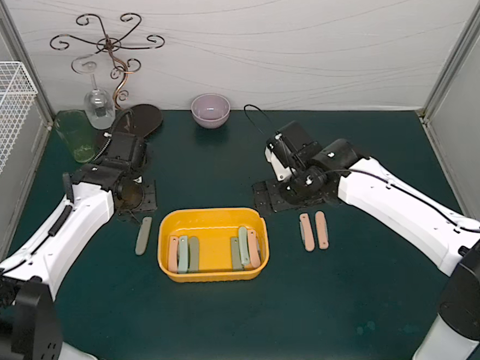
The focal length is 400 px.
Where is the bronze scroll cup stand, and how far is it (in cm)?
(135, 121), 119.4 cm
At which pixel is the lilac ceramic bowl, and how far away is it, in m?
(208, 111), 1.207 m
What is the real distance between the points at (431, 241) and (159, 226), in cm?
59.1
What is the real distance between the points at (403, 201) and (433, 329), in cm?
20.9
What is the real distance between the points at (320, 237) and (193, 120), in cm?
48.8
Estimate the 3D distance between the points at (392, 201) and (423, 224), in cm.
4.9
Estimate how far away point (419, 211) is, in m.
0.51
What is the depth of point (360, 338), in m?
0.83
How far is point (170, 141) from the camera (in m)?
1.23
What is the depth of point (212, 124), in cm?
116.2
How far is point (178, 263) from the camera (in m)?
0.92
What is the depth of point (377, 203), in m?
0.54
